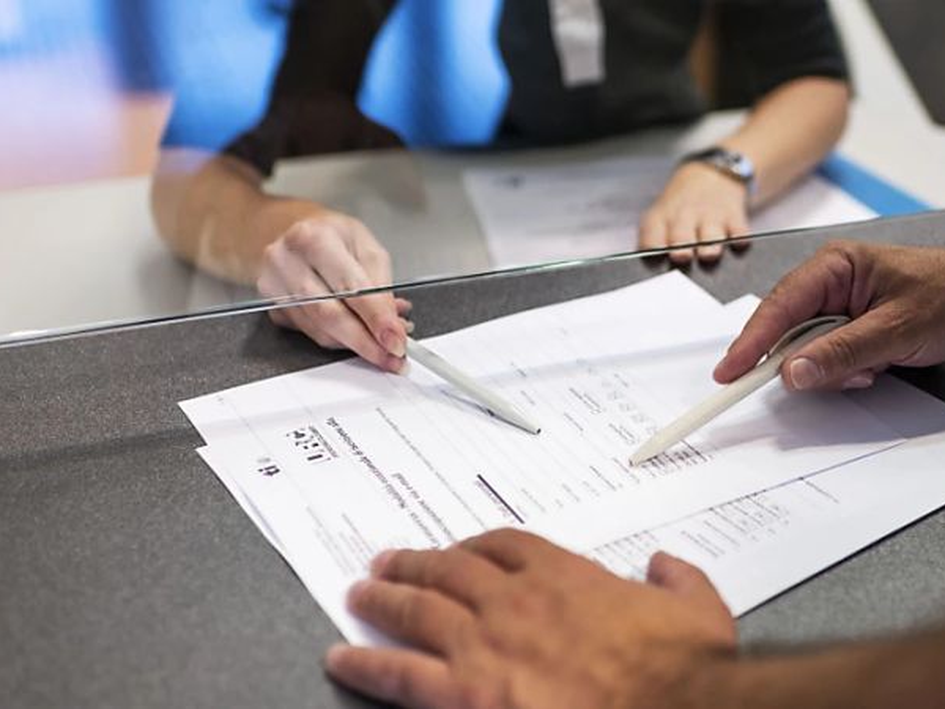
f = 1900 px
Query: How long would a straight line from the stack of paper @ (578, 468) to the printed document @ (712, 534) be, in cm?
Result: Roughly 7.2 cm.
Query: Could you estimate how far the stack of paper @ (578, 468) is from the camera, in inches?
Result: About 31.5 in.
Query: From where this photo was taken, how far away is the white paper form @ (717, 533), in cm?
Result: Depth: 76.1 cm.
